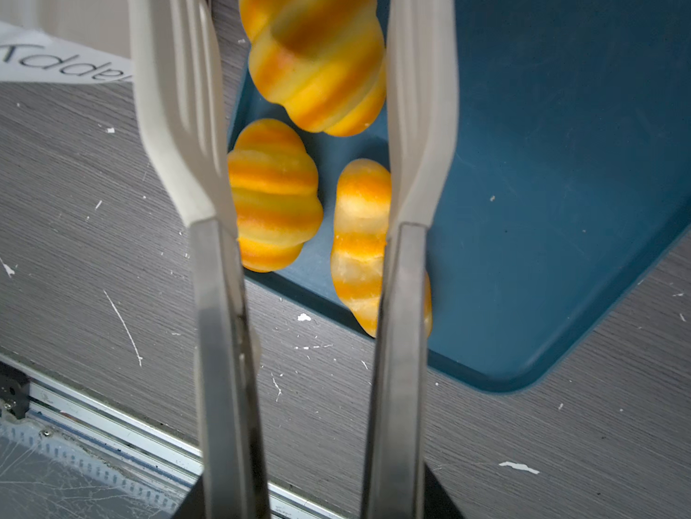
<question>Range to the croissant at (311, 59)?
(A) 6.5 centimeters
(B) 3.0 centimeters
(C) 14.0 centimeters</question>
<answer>C</answer>
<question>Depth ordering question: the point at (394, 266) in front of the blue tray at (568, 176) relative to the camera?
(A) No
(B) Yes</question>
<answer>B</answer>
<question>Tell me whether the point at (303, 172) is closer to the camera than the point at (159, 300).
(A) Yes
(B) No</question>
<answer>A</answer>
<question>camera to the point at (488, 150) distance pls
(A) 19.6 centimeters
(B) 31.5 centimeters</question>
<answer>A</answer>
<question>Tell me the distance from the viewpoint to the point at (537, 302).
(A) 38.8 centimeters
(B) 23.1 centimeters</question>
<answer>B</answer>
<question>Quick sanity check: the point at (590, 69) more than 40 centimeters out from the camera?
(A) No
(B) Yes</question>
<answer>A</answer>
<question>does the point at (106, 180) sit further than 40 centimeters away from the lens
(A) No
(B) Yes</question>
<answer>A</answer>
